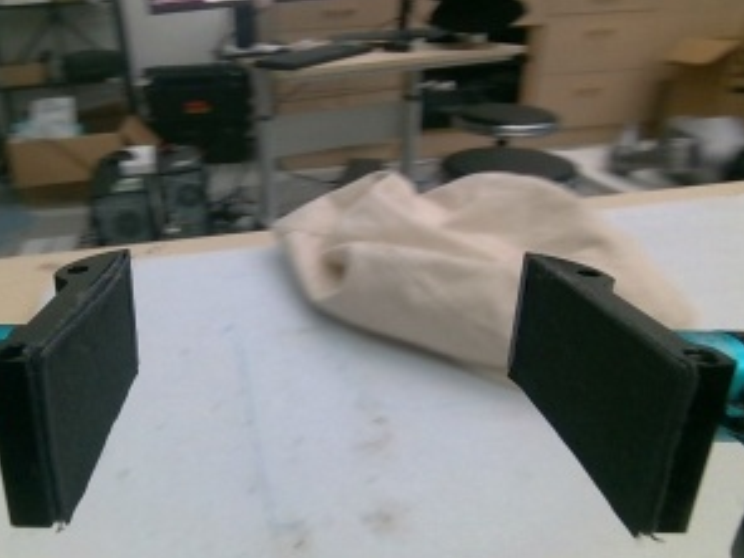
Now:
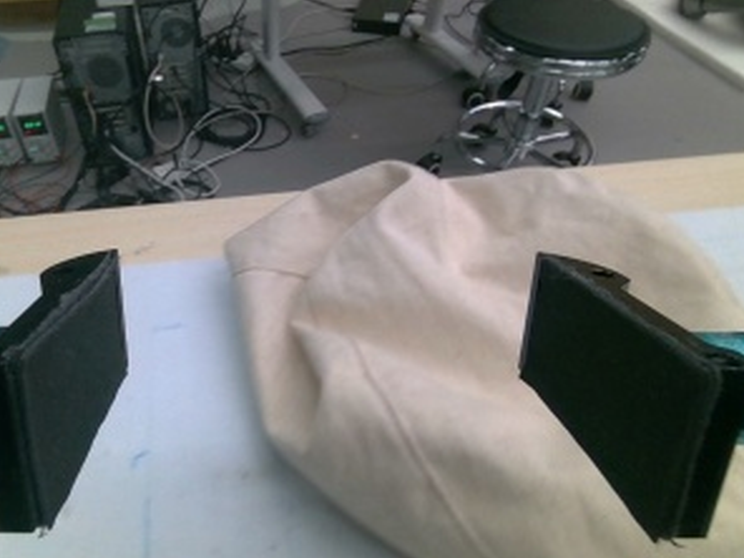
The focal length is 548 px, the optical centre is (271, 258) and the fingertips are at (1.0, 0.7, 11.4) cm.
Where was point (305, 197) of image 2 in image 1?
[323, 199]
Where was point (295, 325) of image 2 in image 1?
[325, 252]
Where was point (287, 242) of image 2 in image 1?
[314, 219]
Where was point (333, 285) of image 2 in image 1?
[348, 229]
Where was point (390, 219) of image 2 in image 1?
[381, 193]
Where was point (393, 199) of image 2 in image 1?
[381, 184]
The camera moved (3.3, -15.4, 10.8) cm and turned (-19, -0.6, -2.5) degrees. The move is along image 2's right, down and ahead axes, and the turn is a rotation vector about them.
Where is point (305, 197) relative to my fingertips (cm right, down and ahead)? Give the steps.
Match in image 1: (323, 199)
Lens distortion: small
Corrected for the turn = (323, 199) rotated by (19, 0.6, 2.5) degrees = (341, 3)
Shift in y = 3 - 197 = -194 px
Pixels from centre = 3 - 258 = -255 px
Depth = (focal length × move down - pixels from centre × move ahead) / shift = (548 × (-15.4) - (-255) × 10.8) / (-194) = (-8439.2 - (-2754)) / (-194) = -5685.2 / (-194) = 29.3 cm
Right of the camera = (x - centre x) × depth / focal length = (305 - 271) × 29.3 / 548 = 1.8 cm
Down from the camera = (y - centre y) × depth / focal length = (197 - 258) × 29.3 / 548 = -3.3 cm
From the fingertips = (right, down, depth) - fingertips = (1.8, -3.3, 29.3) - (1.0, 0.7, 11.4) = (0.8, -4.0, 17.9) cm
Between the fingers? no
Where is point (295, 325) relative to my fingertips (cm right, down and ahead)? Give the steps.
Match in image 1: (325, 252)
Lens distortion: small
Corrected for the turn = (325, 252) rotated by (19, 0.6, 2.5) degrees = (339, 65)
Shift in y = 65 - 325 = -260 px
Pixels from centre = 65 - 258 = -193 px
Depth = (focal length × move down - pixels from centre × move ahead) / shift = (548 × (-15.4) - (-193) × 10.8) / (-260) = (-8439.2 - (-2084.4)) / (-260) = -6354.8 / (-260) = 24.4 cm
Right of the camera = (x - centre x) × depth / focal length = (295 - 271) × 24.4 / 548 = 1.1 cm
Down from the camera = (y - centre y) × depth / focal length = (325 - 258) × 24.4 / 548 = 3.0 cm
From the fingertips = (right, down, depth) - fingertips = (1.1, 3.0, 24.4) - (1.0, 0.7, 11.4) = (0.1, 2.3, 13.0) cm
Between the fingers? no
